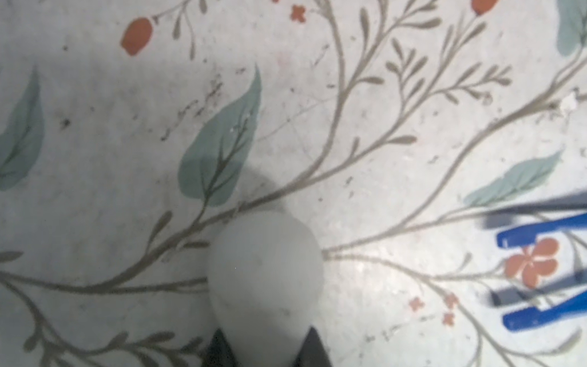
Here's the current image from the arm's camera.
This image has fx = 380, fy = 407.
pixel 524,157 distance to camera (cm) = 10.5
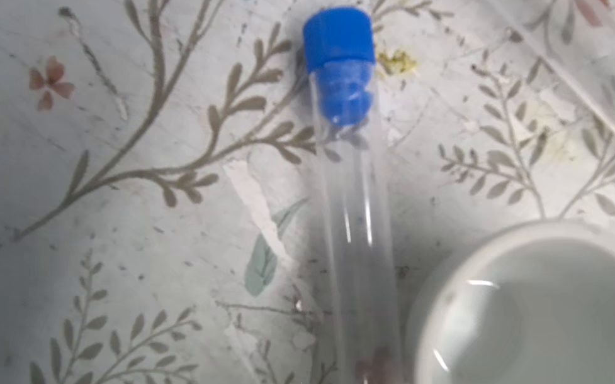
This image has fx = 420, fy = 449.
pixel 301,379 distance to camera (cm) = 9.9
